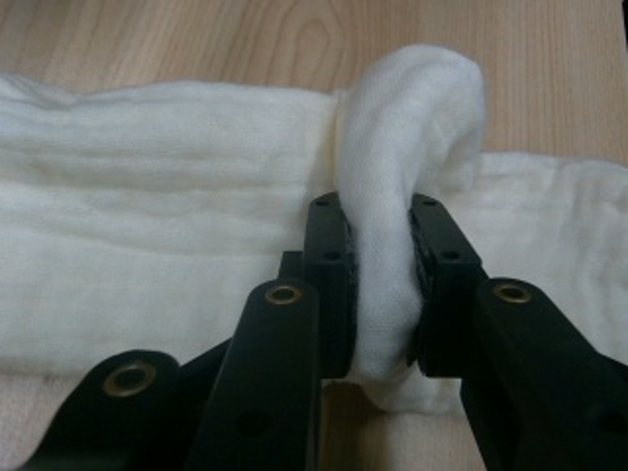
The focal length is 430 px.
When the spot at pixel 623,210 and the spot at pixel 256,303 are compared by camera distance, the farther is the spot at pixel 623,210.
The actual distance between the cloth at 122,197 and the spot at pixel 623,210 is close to 13 cm.
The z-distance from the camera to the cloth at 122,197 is 10 cm.
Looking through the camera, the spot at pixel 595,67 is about 15 cm away.
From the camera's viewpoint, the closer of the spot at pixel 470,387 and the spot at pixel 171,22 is the spot at pixel 470,387.
